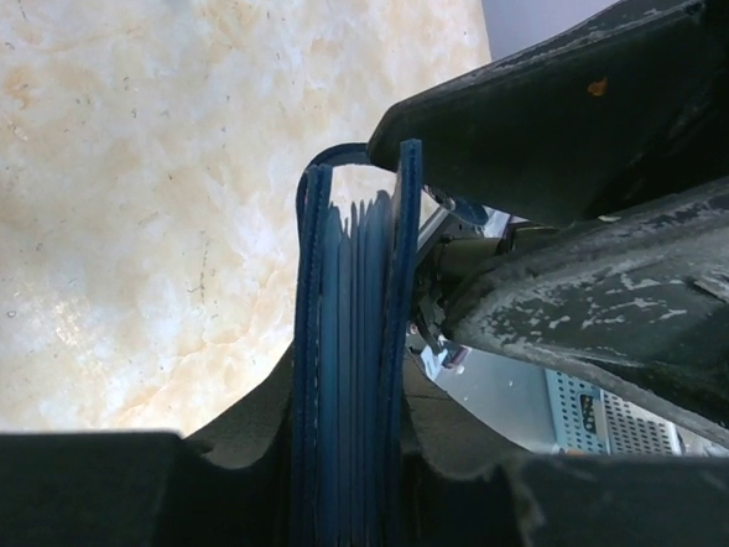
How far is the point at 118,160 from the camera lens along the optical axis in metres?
0.240

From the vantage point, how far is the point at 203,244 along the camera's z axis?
0.927 feet

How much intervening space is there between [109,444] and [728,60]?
13.7 cm

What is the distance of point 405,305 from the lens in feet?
0.266

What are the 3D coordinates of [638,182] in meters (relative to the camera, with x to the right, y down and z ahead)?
(0.068, -0.023, 0.134)

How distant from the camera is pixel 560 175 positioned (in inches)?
4.94

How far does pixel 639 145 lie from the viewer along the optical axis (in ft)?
0.411

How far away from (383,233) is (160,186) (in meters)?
0.207

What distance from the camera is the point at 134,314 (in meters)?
0.250

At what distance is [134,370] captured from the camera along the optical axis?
0.250m

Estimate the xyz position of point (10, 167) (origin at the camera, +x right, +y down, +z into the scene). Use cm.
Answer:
(-13.8, -4.1, 20.3)

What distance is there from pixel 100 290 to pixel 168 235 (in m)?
0.044

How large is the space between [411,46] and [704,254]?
433 mm

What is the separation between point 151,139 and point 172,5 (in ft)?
0.227

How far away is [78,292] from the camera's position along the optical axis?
0.226 meters

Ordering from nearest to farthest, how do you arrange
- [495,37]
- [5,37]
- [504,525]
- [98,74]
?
[504,525], [5,37], [98,74], [495,37]

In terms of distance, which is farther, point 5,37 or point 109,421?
point 109,421

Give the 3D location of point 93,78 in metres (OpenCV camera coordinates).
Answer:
(-0.119, -0.085, 0.230)

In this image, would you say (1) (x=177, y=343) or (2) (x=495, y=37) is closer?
(1) (x=177, y=343)

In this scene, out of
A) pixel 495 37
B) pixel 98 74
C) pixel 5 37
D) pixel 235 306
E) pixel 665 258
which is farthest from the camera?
pixel 495 37

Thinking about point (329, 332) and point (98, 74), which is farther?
point (98, 74)

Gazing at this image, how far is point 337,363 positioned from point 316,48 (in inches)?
12.70

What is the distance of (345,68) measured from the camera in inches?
15.15
